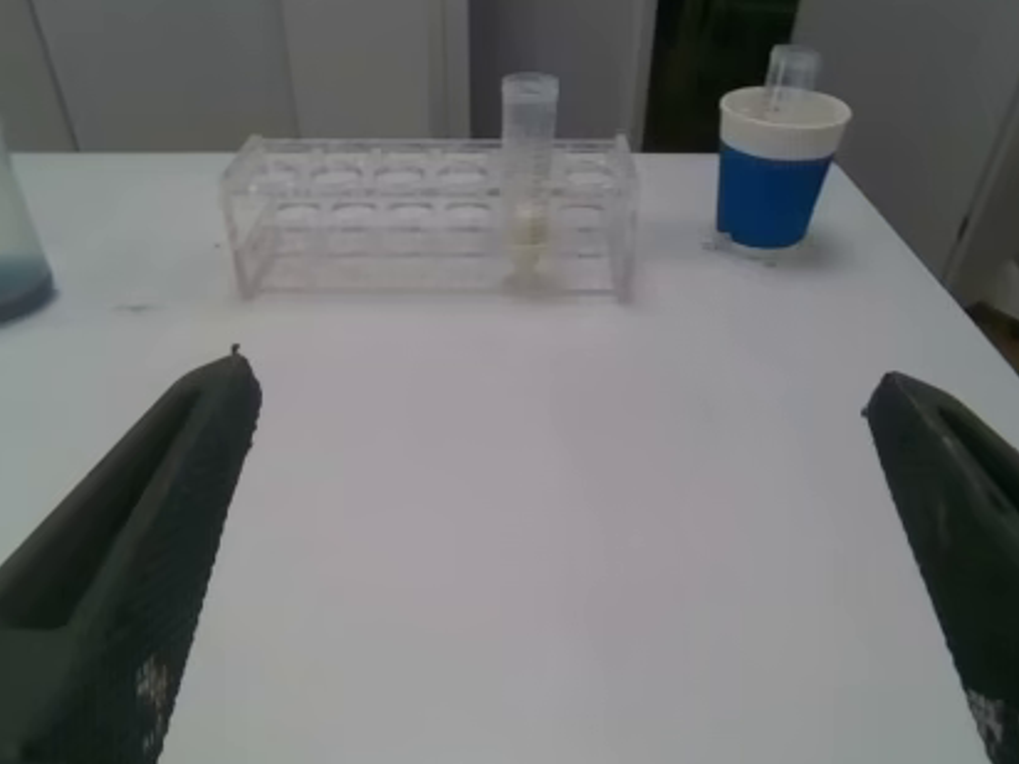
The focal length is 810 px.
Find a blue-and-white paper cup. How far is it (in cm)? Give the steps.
Pixel: (780, 149)
Opposite edges: (721, 168), (825, 171)
Size in pixels = √((825 - 721)² + (171 - 168)²) = 104 px
True size ≈ 6.2 cm
Depth = focal length · true size / size in pixels = 810 · 6.2 / 104 = 48.3 cm
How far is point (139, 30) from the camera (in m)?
1.281
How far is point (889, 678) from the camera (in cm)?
28.1
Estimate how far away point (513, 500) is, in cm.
35.0
